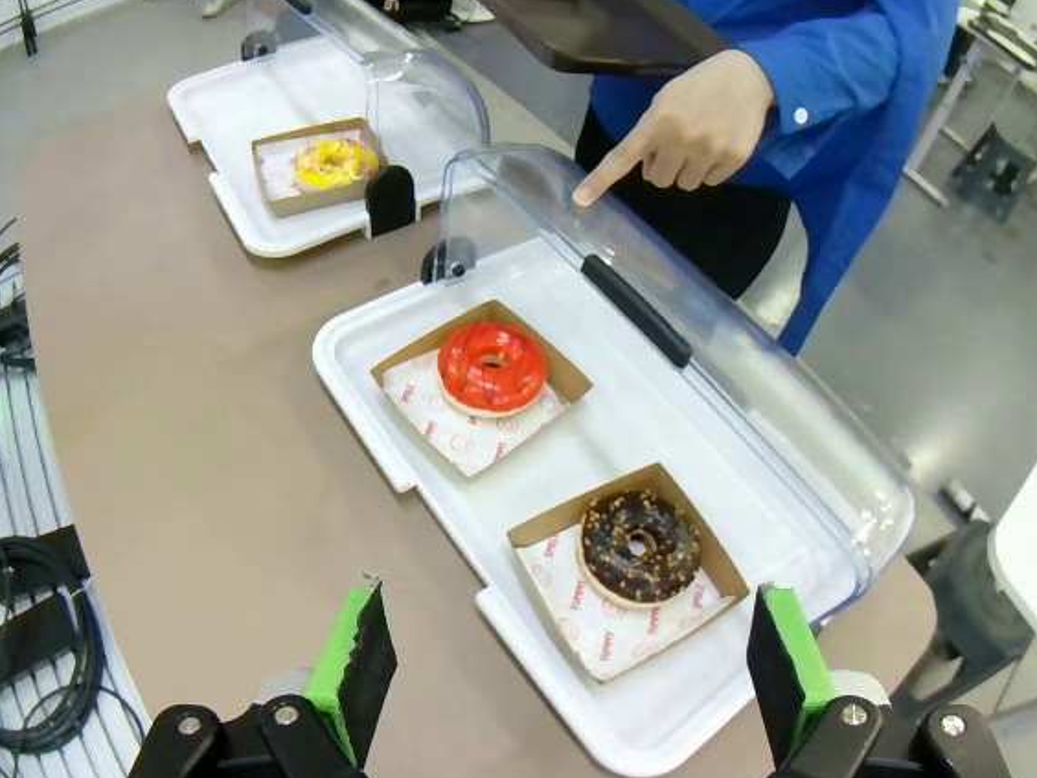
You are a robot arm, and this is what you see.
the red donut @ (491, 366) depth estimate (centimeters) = 56
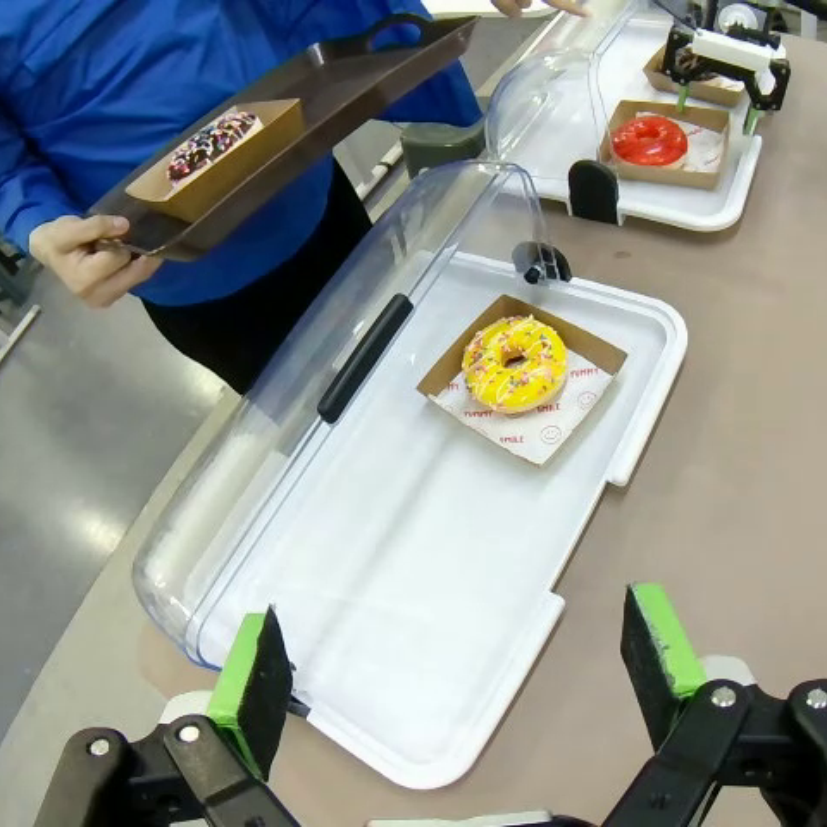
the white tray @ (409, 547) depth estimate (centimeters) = 51
